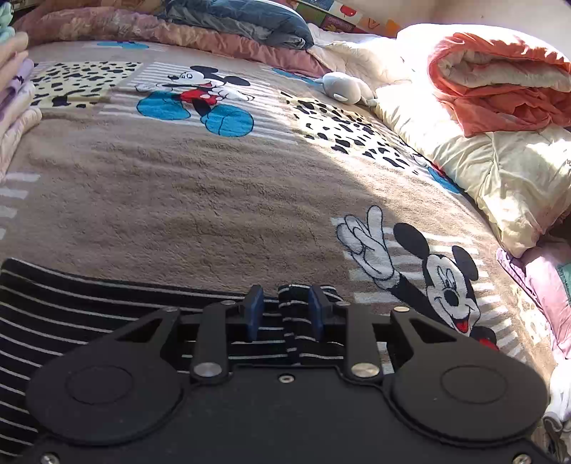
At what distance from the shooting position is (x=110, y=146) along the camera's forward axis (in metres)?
0.23

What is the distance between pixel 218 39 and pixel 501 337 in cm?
104.1

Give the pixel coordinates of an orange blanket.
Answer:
(500, 89)

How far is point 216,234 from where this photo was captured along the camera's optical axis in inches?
8.10

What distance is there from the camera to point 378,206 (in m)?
0.34

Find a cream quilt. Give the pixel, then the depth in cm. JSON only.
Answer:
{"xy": [500, 164], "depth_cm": 43.0}

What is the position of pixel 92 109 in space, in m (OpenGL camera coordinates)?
(-0.271, 0.169, -0.269)

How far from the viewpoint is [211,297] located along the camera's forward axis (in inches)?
6.31

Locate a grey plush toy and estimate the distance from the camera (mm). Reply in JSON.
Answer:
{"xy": [346, 87], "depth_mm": 671}

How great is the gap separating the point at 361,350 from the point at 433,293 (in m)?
0.24

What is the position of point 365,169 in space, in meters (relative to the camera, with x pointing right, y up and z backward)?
(0.126, 0.097, -0.406)

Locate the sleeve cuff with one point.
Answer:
(303, 296)

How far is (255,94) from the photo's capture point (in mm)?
492

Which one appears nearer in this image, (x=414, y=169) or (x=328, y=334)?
(x=328, y=334)

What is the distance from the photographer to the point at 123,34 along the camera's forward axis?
574 mm

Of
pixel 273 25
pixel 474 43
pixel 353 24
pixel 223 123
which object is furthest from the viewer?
pixel 353 24

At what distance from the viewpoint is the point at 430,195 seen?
1.439 ft

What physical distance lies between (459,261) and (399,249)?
0.12m

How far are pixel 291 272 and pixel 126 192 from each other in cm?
15.8

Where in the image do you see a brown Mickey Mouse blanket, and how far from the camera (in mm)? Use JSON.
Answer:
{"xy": [213, 192], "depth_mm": 237}

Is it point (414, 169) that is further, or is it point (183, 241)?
point (414, 169)

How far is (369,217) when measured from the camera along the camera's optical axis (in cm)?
31.0

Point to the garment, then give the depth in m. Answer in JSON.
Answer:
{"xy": [89, 310], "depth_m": 0.120}
